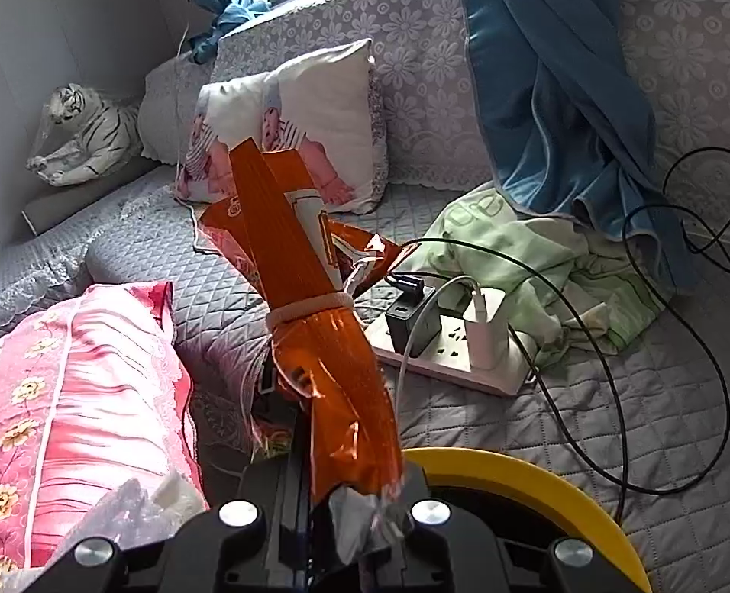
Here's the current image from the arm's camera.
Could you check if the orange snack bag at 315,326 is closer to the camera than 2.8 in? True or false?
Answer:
false
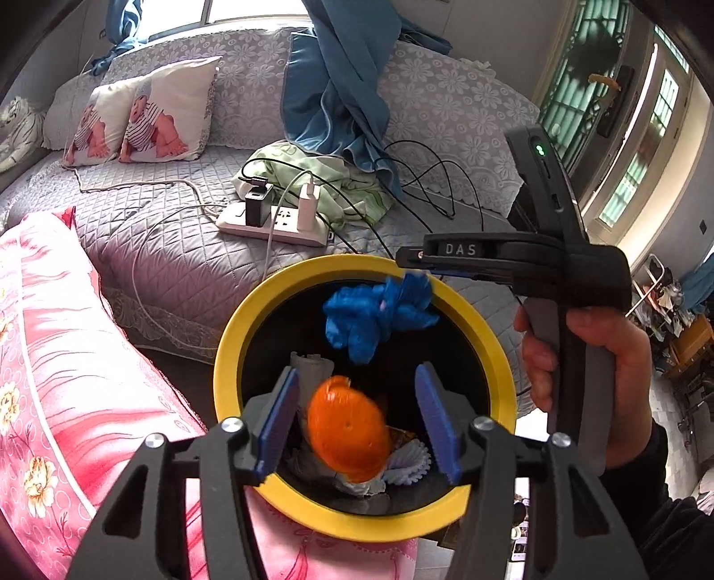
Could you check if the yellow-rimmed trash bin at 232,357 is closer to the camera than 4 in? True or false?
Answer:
false
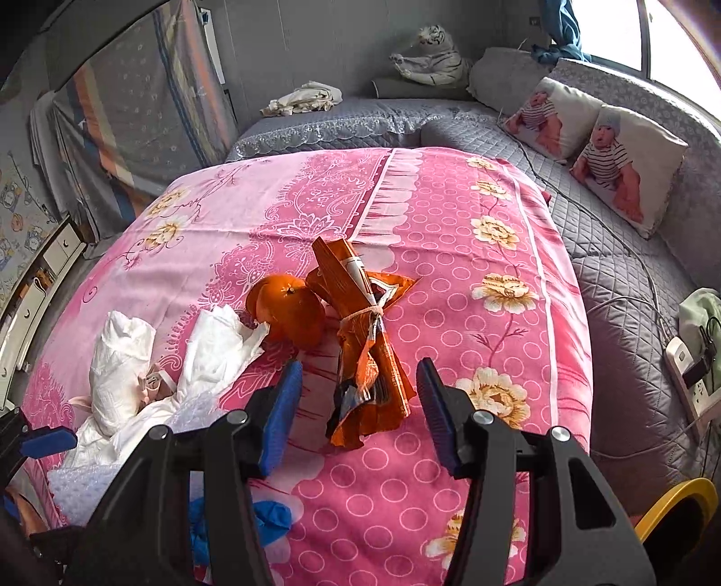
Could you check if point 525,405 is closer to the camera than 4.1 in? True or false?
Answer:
false
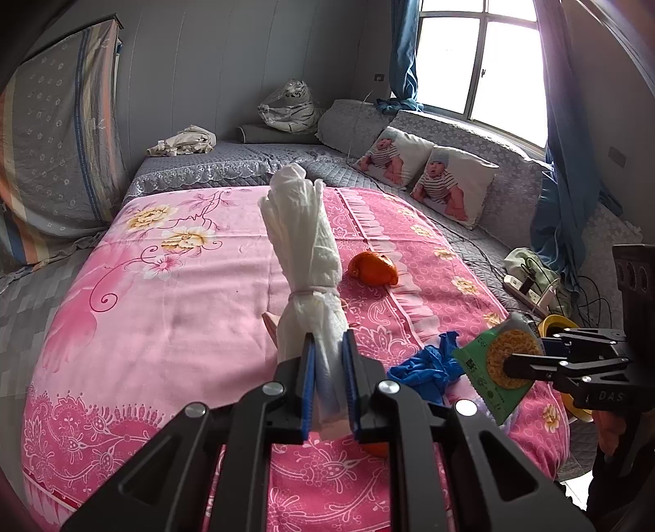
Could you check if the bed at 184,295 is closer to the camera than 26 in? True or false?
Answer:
true
